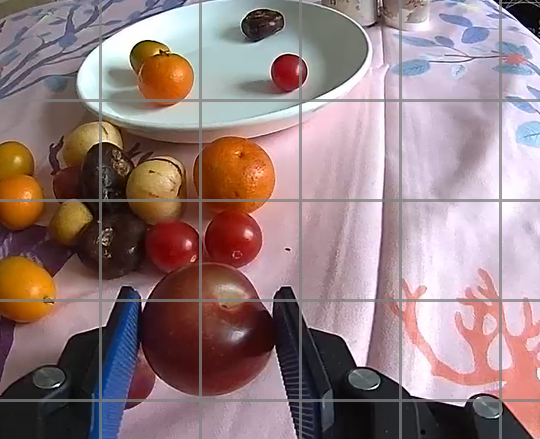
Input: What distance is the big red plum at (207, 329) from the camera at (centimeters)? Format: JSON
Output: {"estimate_cm": 10.7}
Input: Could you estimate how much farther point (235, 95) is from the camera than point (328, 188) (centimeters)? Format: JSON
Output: {"estimate_cm": 7.2}
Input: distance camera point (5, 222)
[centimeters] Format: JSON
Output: {"estimate_cm": 23.8}
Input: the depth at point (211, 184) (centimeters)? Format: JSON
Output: {"estimate_cm": 23.1}
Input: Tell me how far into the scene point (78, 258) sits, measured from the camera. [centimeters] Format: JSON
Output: {"estimate_cm": 23.4}
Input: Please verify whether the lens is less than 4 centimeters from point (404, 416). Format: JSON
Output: {"estimate": false}
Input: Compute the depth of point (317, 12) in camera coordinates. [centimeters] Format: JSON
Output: {"estimate_cm": 39.2}
